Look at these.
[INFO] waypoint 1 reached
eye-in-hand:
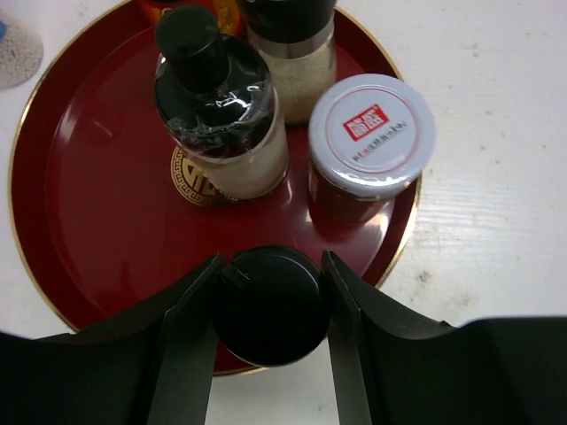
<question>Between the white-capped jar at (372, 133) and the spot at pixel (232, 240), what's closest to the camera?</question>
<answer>white-capped jar at (372, 133)</answer>
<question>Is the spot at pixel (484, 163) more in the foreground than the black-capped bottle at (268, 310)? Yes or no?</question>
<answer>no</answer>
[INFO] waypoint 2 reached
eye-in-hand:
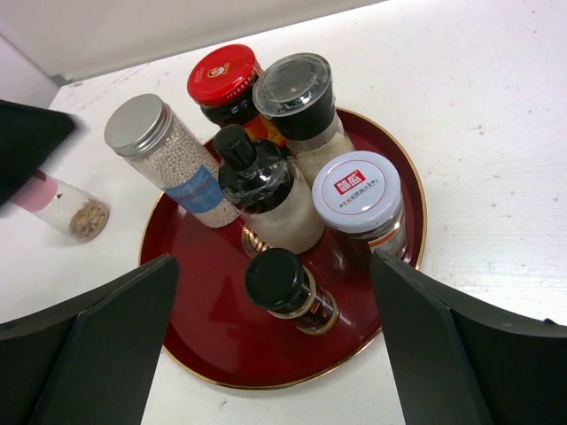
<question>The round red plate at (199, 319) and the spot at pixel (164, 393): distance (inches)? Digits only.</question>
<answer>2.9</answer>
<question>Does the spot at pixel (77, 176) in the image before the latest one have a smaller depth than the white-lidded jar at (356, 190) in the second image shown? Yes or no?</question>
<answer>no</answer>
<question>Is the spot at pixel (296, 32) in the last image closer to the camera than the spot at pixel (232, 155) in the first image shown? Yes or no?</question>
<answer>no</answer>
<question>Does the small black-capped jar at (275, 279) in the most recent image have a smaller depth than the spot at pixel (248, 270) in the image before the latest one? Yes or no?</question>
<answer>no</answer>
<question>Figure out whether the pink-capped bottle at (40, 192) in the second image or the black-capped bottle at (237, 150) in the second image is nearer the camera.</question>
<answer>black-capped bottle</answer>
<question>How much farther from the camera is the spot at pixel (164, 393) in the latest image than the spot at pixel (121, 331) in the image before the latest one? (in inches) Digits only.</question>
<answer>10.1</answer>
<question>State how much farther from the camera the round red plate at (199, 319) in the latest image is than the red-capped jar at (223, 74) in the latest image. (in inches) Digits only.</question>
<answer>2.3</answer>
